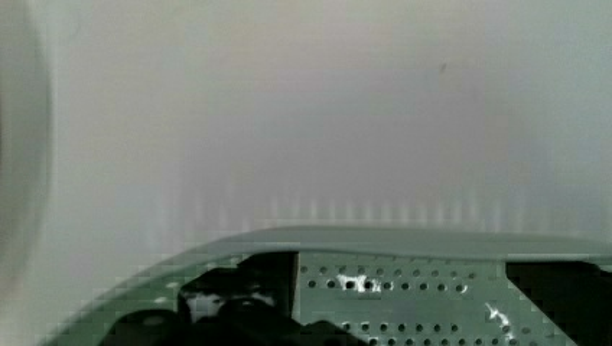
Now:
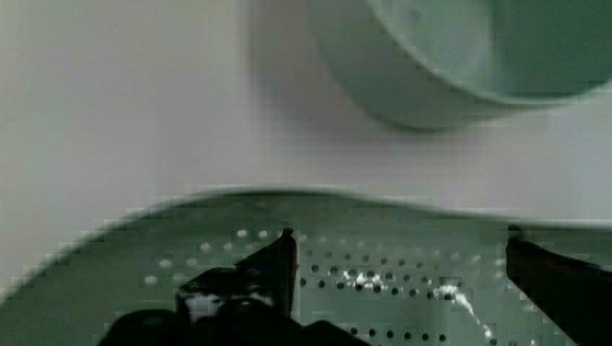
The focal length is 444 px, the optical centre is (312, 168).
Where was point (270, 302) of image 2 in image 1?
on the gripper
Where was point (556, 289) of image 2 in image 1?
on the gripper
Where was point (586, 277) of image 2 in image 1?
on the gripper
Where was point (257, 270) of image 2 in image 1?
on the gripper
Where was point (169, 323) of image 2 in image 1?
on the gripper
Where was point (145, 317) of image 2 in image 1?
on the gripper
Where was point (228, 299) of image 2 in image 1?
on the gripper
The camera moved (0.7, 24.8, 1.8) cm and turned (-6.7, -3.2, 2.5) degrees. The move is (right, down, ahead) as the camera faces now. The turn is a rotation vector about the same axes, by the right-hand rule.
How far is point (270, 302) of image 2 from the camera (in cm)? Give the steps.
Match in image 1: it moves with the camera, so can't triangulate
Depth by eye ≈ 10.7 cm
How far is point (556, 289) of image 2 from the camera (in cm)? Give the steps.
Match in image 1: it moves with the camera, so can't triangulate
Depth by eye ≈ 13.9 cm
